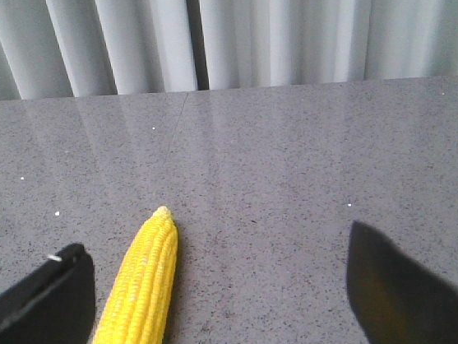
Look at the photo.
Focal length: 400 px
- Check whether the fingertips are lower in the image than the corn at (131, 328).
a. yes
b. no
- b
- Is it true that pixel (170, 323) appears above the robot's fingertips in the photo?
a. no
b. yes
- a
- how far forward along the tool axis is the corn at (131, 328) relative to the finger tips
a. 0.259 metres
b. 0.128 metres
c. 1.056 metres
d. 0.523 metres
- b
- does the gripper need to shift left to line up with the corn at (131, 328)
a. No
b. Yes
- b
